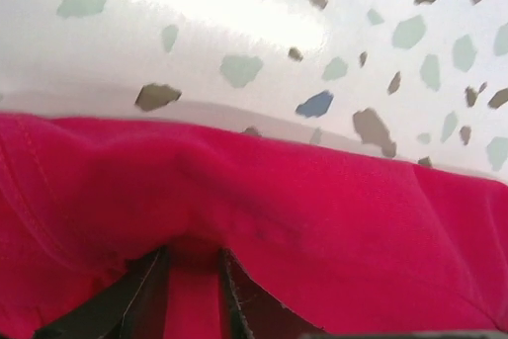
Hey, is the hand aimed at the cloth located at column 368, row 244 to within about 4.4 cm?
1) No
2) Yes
1

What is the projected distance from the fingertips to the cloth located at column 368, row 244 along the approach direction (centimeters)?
0.9 cm

